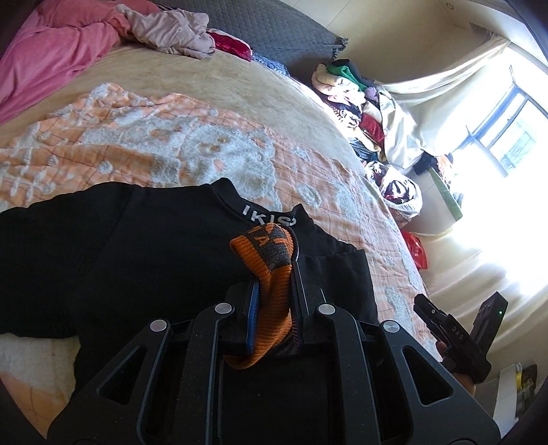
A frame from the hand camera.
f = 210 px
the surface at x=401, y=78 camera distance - 138.6 centimeters
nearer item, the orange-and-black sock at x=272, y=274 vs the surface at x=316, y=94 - the orange-and-black sock at x=272, y=274
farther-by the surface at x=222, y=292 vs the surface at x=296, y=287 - 10.6 centimeters
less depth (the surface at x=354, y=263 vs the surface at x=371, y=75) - the surface at x=354, y=263
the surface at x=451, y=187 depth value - 139.1 centimeters
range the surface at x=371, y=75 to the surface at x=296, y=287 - 224.7 centimeters
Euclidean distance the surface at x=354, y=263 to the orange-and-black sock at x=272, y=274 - 26.5 centimeters
